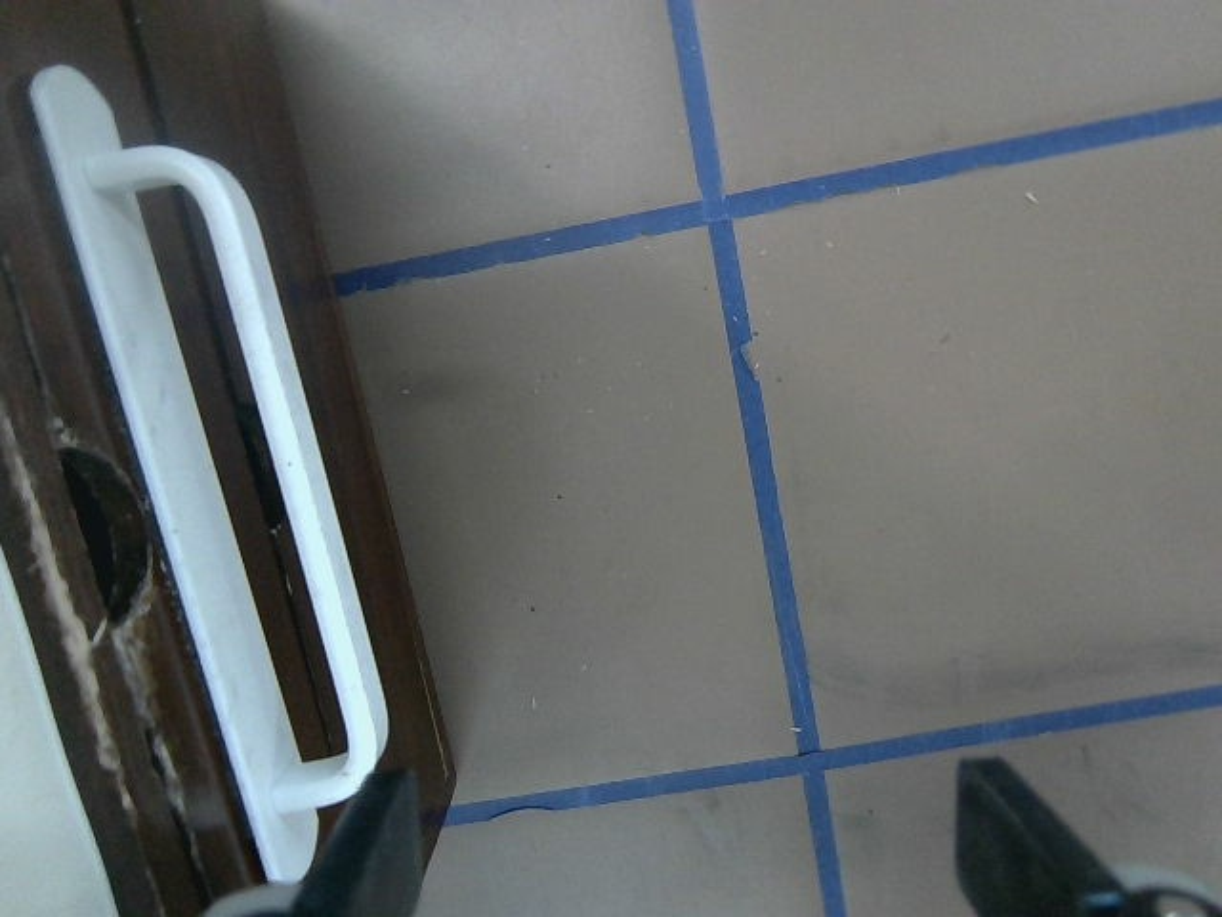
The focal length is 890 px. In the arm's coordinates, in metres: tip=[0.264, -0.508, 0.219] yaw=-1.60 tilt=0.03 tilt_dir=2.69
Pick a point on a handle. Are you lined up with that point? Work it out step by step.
Handle: pixel (100, 176)
Spot straight below the gripper: (654, 528)
Offset right in the image ≈ -0.126 m
Offset up in the image ≈ 0.118 m
Image right, in the arm's axes = (cos(yaw), sin(yaw)) = (cos(-1.60), sin(-1.60)) = (-0.029, -1.000)
Image up, in the arm's axes = (-sin(yaw), cos(yaw)) = (1.000, -0.029)
Move = offset right × image right + offset up × image up = -0.126 × (-0.029, -1.000) + 0.118 × (1.000, -0.029) = (0.122, 0.123) m
New position = tip + move = (0.264, -0.508) + (0.122, 0.123) = (0.386, -0.385) m
Distance to move = √(0.122² + 0.123²) = 0.173 m
Lined up (within 0.02 m)? 0.173 ≥ 0.02, so no
